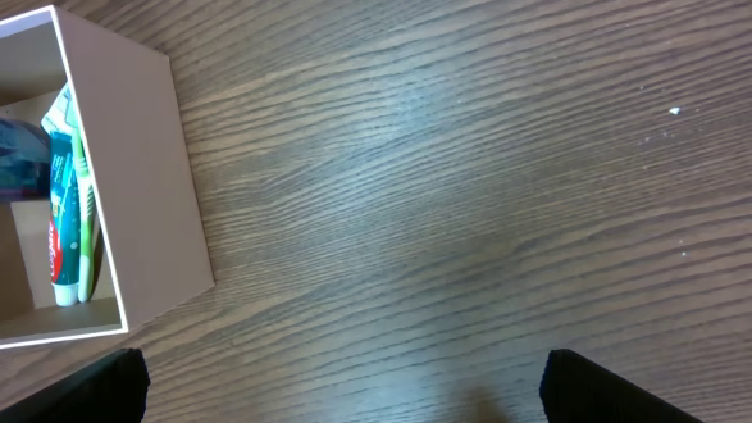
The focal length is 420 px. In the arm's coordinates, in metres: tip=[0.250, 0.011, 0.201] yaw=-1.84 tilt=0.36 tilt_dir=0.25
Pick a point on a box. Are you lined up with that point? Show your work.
Box: at (4, 64)
Going straight down, the gripper lands at: (393, 236)
Offset right in the picture ≈ -0.262 m
Offset up in the picture ≈ 0.118 m
Picture right, in the arm's axes = (cos(yaw), sin(yaw)) = (cos(-1.84), sin(-1.84)) = (-0.266, -0.964)
Picture up, in the arm's axes = (-sin(yaw), cos(yaw)) = (0.964, -0.266)
Move = offset right · picture right + offset up · picture up = -0.262 · (-0.266, -0.964) + 0.118 · (0.964, -0.266) = (0.183, 0.221) m
Goal = tip + move = (0.250, 0.011) + (0.183, 0.221) = (0.433, 0.232) m
Distance to move = √(0.183² + 0.221²) = 0.287 m
Lined up (within 0.02 m)? 0.287 ≥ 0.02, so no
